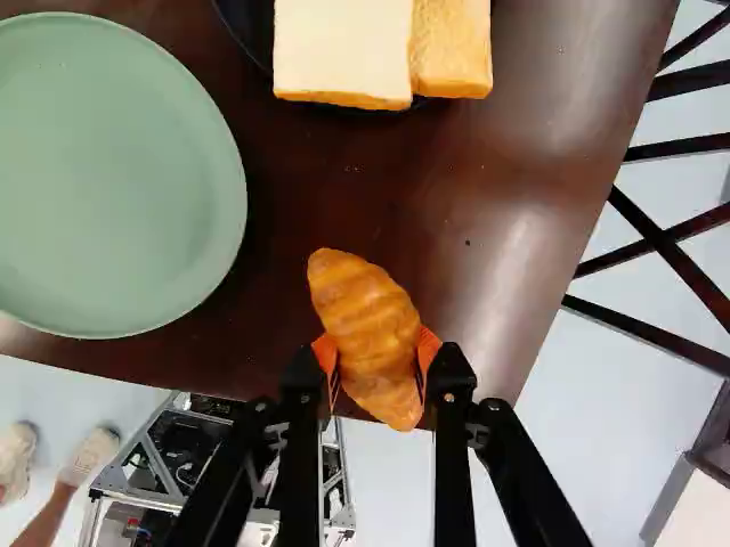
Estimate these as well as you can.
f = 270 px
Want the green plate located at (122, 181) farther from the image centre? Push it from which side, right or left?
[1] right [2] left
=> [1] right
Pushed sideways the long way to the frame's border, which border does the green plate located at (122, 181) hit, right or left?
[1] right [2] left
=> [1] right
